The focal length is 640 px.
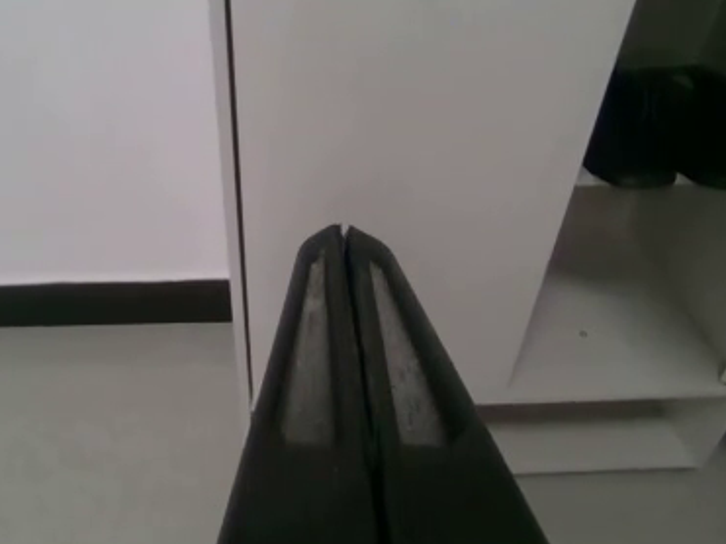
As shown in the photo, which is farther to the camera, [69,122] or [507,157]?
[69,122]

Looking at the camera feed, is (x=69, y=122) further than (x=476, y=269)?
Yes

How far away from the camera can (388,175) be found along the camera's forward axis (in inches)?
17.16

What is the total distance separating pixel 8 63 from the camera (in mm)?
610

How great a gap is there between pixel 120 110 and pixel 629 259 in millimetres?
615

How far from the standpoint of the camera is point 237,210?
16.72 inches

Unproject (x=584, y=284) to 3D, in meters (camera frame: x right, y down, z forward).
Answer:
(0.249, 0.015, 0.766)

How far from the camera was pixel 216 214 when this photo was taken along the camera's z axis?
751 mm

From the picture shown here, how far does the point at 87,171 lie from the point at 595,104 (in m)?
0.530

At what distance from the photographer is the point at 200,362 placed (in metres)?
0.792

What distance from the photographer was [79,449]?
2.279 feet

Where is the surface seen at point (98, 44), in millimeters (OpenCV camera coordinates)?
(-263, -226, 611)

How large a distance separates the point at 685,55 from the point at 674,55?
1.3 cm

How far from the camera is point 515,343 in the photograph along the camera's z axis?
57.7cm

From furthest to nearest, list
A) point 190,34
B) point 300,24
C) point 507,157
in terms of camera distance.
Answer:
point 190,34
point 507,157
point 300,24

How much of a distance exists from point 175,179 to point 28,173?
164mm

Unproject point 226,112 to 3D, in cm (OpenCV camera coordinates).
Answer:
(-8.3, -9.6, 37.8)

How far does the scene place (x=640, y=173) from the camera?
0.541 metres

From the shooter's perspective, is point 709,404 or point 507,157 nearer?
point 507,157

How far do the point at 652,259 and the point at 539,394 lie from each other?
0.275 m

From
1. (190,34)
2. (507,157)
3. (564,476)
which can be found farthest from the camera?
(564,476)

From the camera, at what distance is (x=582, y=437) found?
76.0 cm

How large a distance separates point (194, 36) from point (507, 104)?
1.145 feet
